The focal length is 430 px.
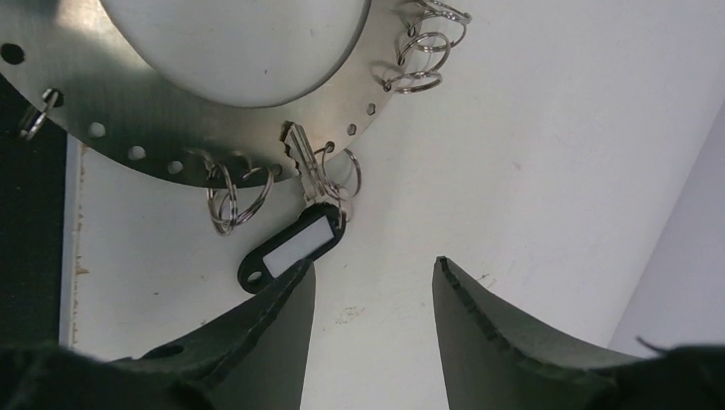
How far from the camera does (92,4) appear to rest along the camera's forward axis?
108 mm

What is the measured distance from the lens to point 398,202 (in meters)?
0.210

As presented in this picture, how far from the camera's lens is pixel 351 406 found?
25.5cm

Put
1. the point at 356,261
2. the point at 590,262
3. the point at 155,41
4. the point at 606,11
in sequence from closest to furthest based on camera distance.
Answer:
the point at 155,41 → the point at 356,261 → the point at 606,11 → the point at 590,262

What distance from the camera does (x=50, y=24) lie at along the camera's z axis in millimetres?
104

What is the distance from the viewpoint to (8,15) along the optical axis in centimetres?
9.9

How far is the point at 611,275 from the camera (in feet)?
1.707

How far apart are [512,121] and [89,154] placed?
21.1 cm

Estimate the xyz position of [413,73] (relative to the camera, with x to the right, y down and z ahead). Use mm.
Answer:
(22, -56, 184)

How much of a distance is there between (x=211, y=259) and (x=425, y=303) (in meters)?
0.149

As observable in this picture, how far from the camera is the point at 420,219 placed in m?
0.228

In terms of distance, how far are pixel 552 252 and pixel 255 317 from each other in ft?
1.091

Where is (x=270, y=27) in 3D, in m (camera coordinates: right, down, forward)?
(-0.029, -0.057, 0.139)

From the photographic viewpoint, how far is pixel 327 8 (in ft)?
0.488

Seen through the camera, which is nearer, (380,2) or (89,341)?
(89,341)

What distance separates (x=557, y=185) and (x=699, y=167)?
0.406 meters

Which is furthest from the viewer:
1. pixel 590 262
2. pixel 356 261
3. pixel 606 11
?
pixel 590 262

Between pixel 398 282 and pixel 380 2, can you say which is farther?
pixel 398 282

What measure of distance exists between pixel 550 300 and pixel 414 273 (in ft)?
0.777

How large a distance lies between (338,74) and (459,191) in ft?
0.361

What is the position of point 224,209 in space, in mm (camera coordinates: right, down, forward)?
(-48, 2, 152)

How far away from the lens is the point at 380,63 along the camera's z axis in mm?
171

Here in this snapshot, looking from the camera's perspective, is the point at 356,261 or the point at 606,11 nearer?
the point at 356,261
